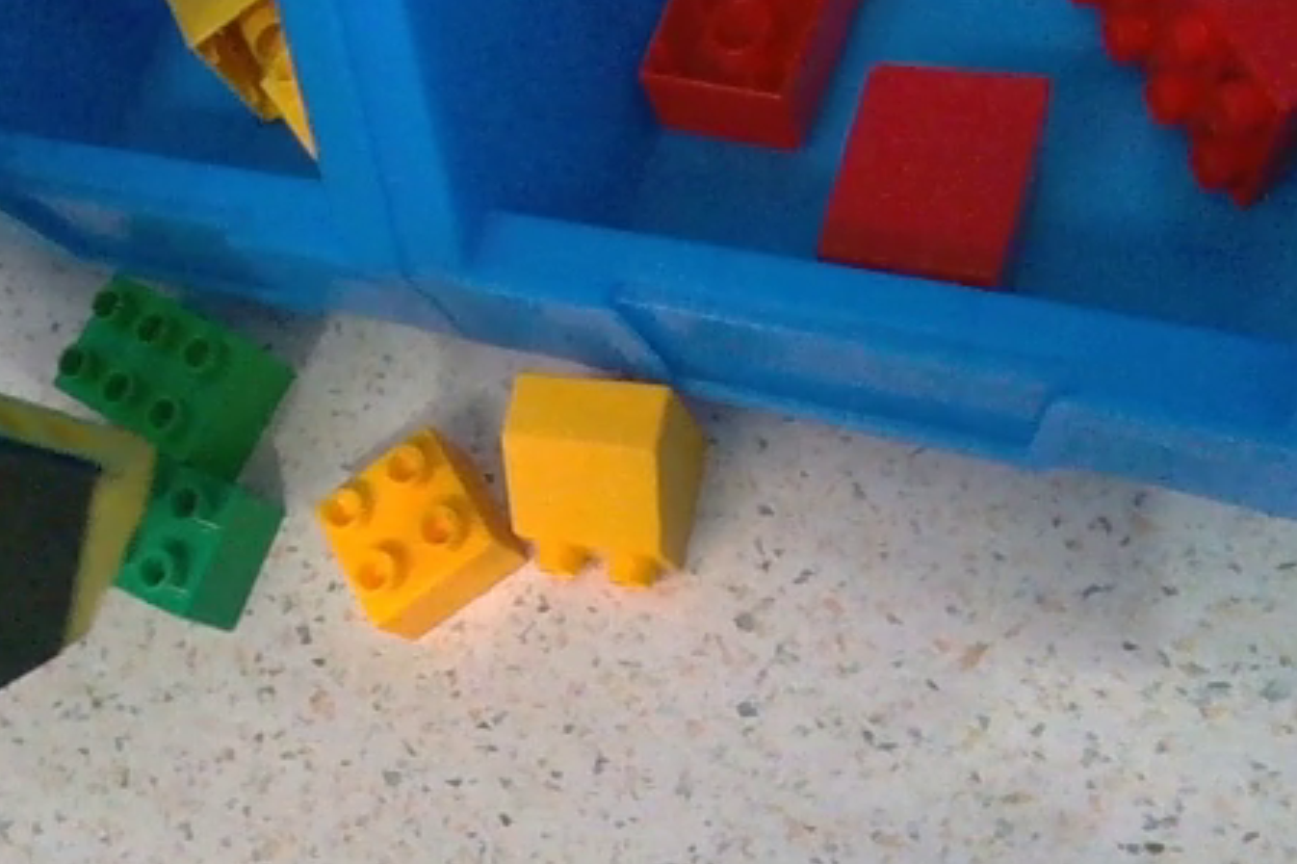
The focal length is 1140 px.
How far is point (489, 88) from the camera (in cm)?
19.0
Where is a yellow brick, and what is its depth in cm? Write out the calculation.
Location: (423, 541)
Endpoints: (371, 466), (463, 605)
Span in pixels = sqrt((463 - 371)**2 + (605 - 466)**2) = 167 px
True span ~ 3.5 cm
Depth = focal length * true span / span in pixels = 1140 * 3.5 / 167 = 23.9 cm
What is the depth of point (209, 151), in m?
0.29
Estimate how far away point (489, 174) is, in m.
0.20
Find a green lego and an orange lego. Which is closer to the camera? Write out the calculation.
Green lego: at (160, 368), depth ~ 26.4 cm
Orange lego: at (602, 455), depth ~ 21.0 cm
Depths: 21.0 < 26.4
Closer to the camera: orange lego
